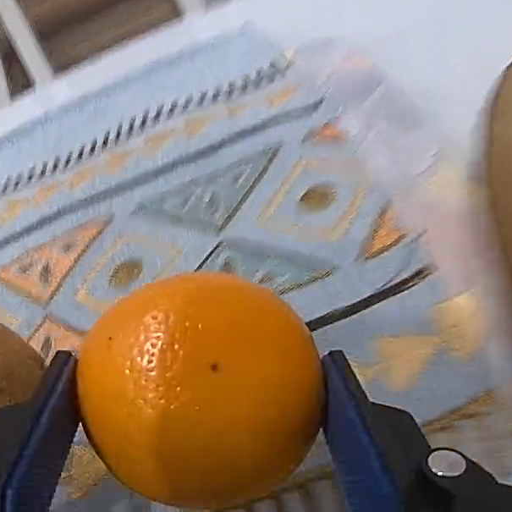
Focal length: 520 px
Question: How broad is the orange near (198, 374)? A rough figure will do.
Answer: 5 cm.

